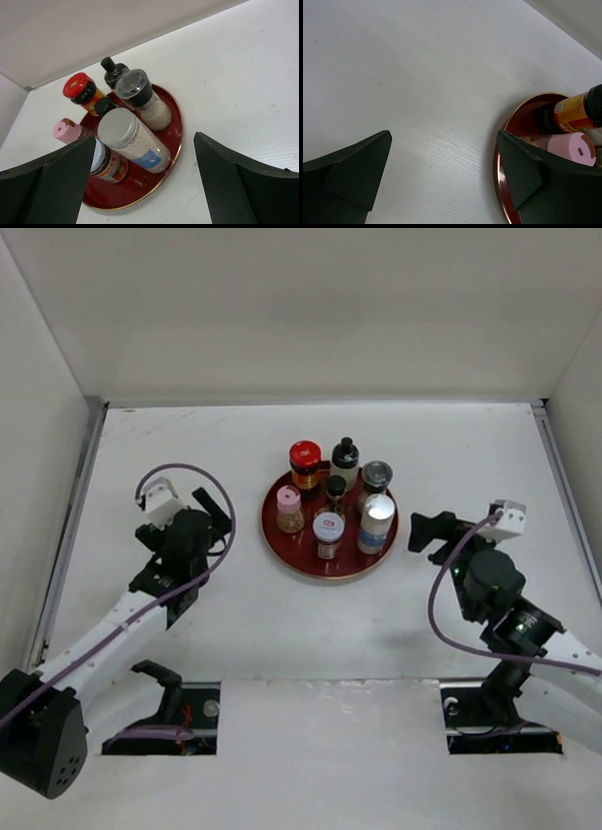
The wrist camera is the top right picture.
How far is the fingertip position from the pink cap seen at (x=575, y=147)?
17.9 centimetres
